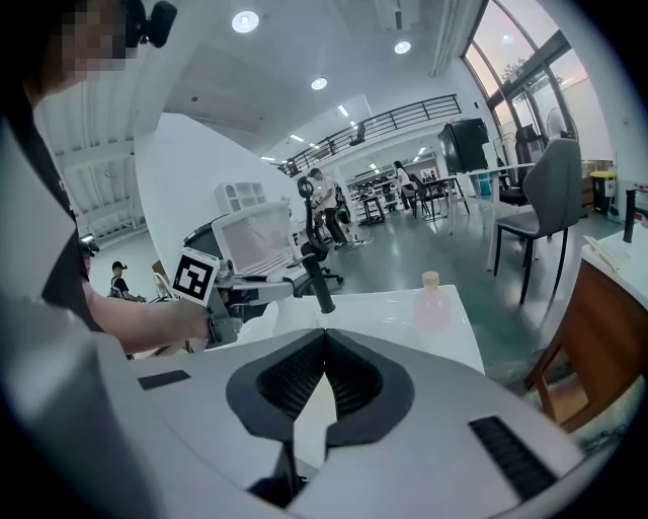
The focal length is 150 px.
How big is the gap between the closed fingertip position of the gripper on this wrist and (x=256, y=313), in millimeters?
225

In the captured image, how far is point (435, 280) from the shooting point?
0.811 ft

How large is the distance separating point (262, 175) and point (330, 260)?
2.757 meters

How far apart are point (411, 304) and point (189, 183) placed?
123.03 inches

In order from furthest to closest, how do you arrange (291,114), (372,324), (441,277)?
(291,114), (441,277), (372,324)

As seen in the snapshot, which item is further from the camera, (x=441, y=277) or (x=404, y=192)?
(x=404, y=192)

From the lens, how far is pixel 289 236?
991 millimetres

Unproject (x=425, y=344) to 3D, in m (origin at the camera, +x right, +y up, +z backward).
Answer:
(0.188, -0.168, -0.231)

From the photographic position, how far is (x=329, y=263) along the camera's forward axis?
244.4 cm

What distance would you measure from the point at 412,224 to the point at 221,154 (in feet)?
13.745

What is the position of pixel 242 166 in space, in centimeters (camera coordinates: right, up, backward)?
(-184.2, 195.6, -291.0)

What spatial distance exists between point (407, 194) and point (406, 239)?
165.5 centimetres

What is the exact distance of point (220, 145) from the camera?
2.429 meters

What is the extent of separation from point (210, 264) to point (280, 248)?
79.3 centimetres

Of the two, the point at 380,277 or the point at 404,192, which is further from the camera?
the point at 404,192

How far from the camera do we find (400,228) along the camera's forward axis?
2.913 m

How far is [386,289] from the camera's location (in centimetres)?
127.6

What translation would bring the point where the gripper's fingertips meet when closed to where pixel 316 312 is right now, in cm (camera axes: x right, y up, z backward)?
(-2.0, -12.9, -35.2)

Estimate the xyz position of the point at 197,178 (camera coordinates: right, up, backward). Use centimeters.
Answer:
(-216.0, 128.2, -200.6)

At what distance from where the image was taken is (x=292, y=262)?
3.333 ft

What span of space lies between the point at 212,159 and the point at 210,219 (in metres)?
1.237

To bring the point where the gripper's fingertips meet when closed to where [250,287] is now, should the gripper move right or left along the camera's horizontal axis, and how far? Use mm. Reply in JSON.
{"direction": "left", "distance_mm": 107}

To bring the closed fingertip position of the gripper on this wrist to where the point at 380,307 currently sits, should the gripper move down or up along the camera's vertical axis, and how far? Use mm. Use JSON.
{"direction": "down", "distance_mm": 87}

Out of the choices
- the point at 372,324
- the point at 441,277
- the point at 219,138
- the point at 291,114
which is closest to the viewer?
the point at 372,324

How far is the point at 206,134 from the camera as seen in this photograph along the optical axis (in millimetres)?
2121

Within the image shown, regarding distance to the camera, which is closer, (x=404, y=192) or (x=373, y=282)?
(x=373, y=282)

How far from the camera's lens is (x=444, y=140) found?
1.099 meters
